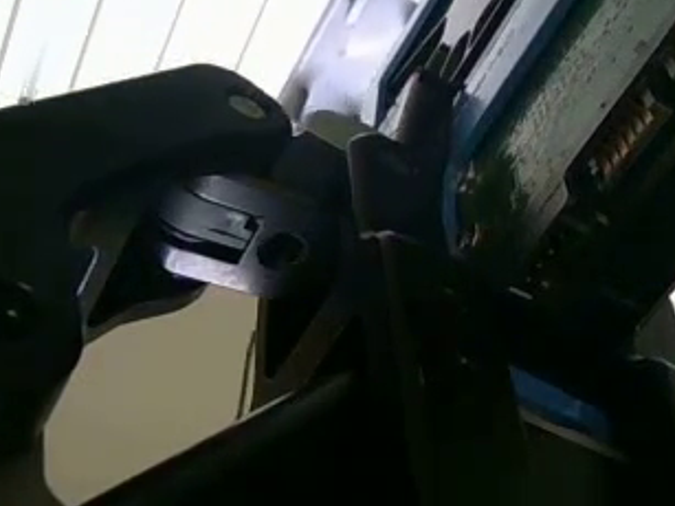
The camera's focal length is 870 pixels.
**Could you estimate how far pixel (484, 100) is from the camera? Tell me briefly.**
Depth: 0.125 metres.

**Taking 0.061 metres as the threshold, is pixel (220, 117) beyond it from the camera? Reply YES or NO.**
YES.

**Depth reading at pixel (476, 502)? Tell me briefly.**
Depth: 0.072 metres.

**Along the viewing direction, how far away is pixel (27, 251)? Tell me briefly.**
Somewhere near 0.080 metres.

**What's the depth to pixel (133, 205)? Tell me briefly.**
Somewhere near 0.098 metres.

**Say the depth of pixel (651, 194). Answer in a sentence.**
Its depth is about 0.097 metres.

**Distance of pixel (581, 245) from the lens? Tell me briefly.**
0.101 metres.

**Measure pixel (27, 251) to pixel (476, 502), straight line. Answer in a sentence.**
I'd say 0.044 metres.

